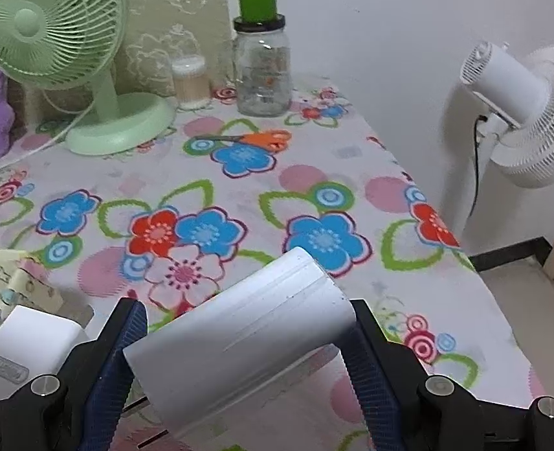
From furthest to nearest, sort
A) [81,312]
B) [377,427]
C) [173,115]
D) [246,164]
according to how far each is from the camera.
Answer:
[173,115]
[246,164]
[81,312]
[377,427]

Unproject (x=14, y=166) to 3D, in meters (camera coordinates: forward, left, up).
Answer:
(0.504, 0.395, 0.086)

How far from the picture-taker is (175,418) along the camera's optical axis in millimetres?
83

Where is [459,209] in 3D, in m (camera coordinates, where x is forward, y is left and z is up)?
(0.992, -0.492, 0.038)

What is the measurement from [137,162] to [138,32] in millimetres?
251

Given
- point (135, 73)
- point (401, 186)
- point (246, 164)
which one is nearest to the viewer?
point (401, 186)

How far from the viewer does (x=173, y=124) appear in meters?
0.557

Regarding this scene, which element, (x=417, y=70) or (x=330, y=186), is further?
(x=417, y=70)

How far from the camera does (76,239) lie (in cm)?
38.0

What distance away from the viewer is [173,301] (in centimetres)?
32.0

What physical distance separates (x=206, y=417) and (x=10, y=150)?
644mm

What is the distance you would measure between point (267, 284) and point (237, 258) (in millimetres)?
256

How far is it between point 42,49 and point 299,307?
1.432ft

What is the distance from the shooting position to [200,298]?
0.323 metres

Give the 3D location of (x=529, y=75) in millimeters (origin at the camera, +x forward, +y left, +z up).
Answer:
(562, -449, 253)

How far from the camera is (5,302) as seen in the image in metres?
0.196

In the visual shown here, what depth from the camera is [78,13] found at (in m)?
0.343

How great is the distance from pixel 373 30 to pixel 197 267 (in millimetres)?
548

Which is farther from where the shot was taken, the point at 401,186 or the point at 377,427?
the point at 401,186

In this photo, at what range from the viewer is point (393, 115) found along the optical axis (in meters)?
0.771

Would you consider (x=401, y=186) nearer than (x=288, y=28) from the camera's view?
Yes

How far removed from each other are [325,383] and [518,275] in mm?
1271

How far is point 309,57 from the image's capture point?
0.659 metres
